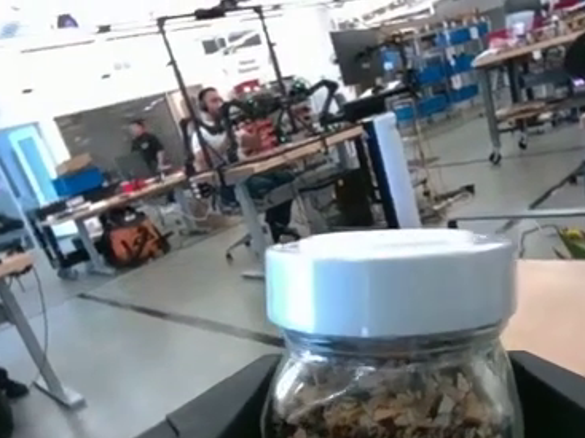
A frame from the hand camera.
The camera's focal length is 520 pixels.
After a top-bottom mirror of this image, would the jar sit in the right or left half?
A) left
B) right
B
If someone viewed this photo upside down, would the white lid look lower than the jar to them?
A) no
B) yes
B
